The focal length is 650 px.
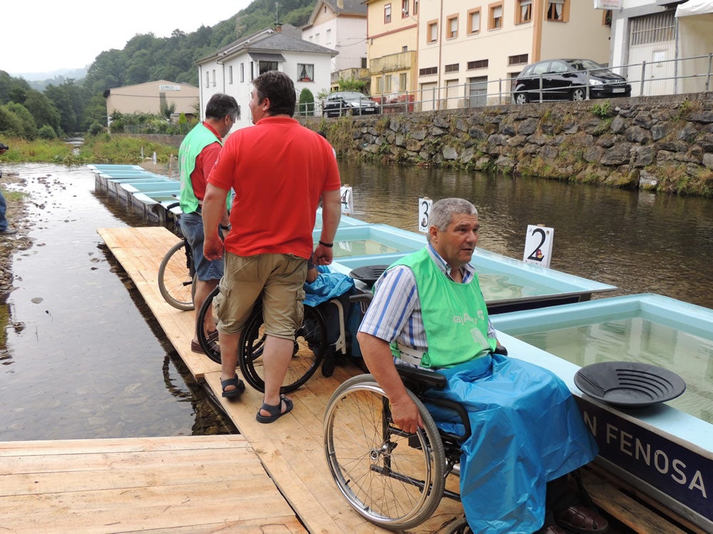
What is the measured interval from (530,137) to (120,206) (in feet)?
37.2

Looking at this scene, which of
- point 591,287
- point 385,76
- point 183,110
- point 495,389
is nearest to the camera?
point 495,389

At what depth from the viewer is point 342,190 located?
7938mm

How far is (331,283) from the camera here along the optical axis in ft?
12.4

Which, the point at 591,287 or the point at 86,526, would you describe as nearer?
the point at 86,526

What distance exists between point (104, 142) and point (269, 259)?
3593 cm

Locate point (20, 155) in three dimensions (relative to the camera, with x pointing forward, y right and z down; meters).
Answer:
(29.61, -15.28, -5.07)

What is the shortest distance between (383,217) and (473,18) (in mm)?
22039

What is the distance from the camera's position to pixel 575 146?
1716 centimetres

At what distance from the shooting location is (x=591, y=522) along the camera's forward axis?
2.27 meters

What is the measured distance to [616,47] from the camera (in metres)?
21.3

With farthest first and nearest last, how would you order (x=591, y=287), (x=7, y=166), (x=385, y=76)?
(x=385, y=76) > (x=7, y=166) > (x=591, y=287)

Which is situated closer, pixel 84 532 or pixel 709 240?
pixel 84 532

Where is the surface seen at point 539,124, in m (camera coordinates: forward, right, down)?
(18.34, 5.15, -4.03)

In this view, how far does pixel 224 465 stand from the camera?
294cm

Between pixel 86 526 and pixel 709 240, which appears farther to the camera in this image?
pixel 709 240

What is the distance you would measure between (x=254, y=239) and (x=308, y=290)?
0.65 meters

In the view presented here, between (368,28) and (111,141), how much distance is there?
57.6 ft

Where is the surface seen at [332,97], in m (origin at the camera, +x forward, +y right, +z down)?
(31.89, -1.17, -8.29)

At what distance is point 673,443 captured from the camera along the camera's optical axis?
7.60 feet

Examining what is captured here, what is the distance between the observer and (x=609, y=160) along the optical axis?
1619 cm

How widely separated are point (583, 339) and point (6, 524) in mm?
3173

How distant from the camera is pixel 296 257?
326cm
